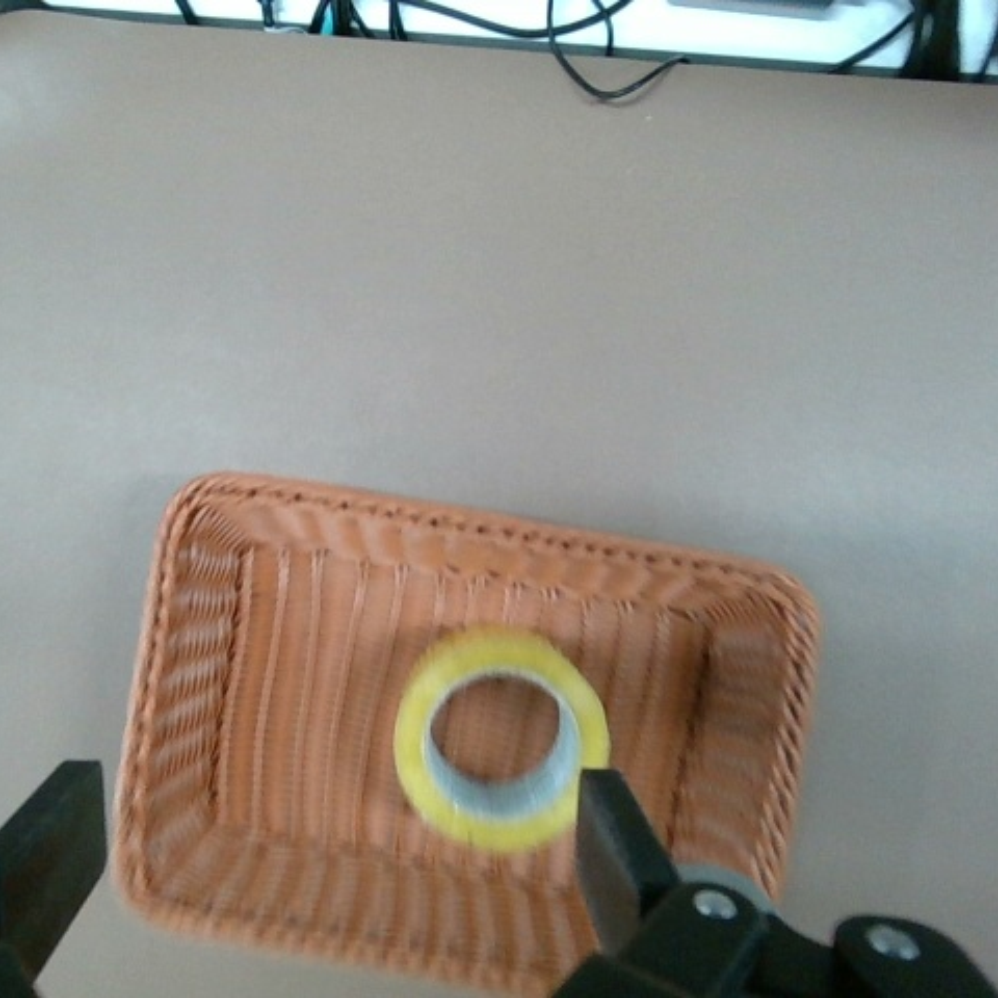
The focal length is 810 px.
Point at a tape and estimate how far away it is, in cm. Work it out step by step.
Location: (500, 816)
Opposite edges: (450, 837), (548, 642)
Size in the image = √((548 - 450)² + (837 - 642)²) = 218 px
True size ≈ 11.5 cm
Depth = focal length × true size / size in the image = 810 × 11.5 / 218 = 42.7 cm
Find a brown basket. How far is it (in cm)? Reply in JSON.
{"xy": [296, 597], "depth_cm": 47.6}
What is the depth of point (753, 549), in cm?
47.2
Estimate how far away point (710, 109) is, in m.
0.471
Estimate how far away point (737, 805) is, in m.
0.428
